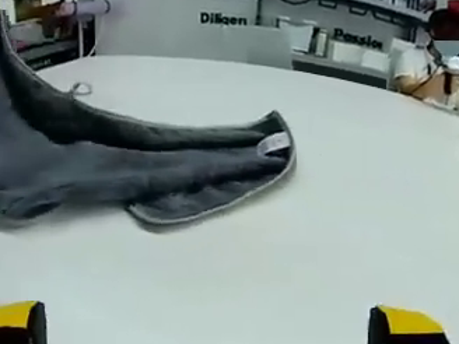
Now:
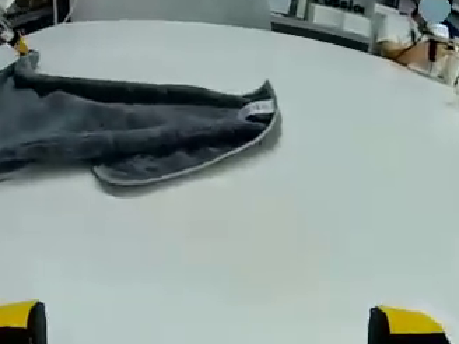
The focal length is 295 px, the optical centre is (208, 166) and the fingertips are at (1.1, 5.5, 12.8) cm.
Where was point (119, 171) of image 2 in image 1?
[155, 209]
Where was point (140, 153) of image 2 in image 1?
[173, 191]
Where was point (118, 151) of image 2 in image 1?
[152, 191]
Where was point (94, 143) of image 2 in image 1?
[130, 184]
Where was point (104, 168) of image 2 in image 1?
[140, 207]
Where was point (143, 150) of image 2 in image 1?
[175, 188]
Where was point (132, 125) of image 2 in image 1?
[158, 163]
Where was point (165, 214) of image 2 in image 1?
[192, 248]
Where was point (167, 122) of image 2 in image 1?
[190, 159]
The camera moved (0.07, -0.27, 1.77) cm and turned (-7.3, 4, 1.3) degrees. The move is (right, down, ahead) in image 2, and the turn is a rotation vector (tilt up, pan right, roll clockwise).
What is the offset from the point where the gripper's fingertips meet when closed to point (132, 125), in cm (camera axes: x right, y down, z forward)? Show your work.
Match in image 1: (158, 163)
Lens distortion: small
With the camera's turn undone = (158, 163) rotated by (7.3, -4, -1.3) degrees = (135, 126)
Parallax in x = 135 − 132 = 3 px, too small to triangulate
Depth by eye ≈ 32.5 cm
Right of the camera ≈ -8.7 cm
Down from the camera ≈ -4.7 cm
Offset = (right, down, depth) − fingertips = (-8.7, -4.7, 32.5) − (1.1, 5.5, 12.8) = (-9.8, -10.2, 19.7) cm
Would the fingertips close on that exact spot? no
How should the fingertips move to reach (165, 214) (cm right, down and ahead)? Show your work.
Match in image 1: (192, 248)
Lens distortion: small
With the camera's turn undone = (192, 248) rotated by (7.3, -4, -1.3) degrees = (173, 210)
Parallax in x = 173 − 165 = 8 px, too small to triangulate
Depth by eye ≈ 25.4 cm
Right of the camera = (x − centre x) × depth / focal length = (165 − 208) × 25.4 / 295 = -3.7 cm
Down from the camera = (y − centre y) × depth / focal length = (214 − 166) × 25.4 / 295 = 4.1 cm
Offset = (right, down, depth) − fingertips = (-3.7, 4.1, 25.4) − (1.1, 5.5, 12.8) = (-4.8, -1.4, 12.6) cm
Would the fingertips close on that exact spot? no
